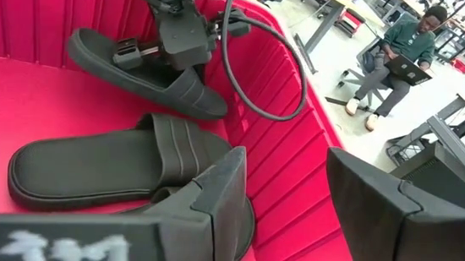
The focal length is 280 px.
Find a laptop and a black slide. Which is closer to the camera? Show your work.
Laptop: pixel (403, 67), depth ≈ 248.8 cm
Black slide: pixel (174, 88), depth ≈ 38.0 cm
Compare the depths: 38.0 < 248.8
Answer: black slide
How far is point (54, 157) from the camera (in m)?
0.293
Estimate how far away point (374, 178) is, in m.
0.075
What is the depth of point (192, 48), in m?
0.306
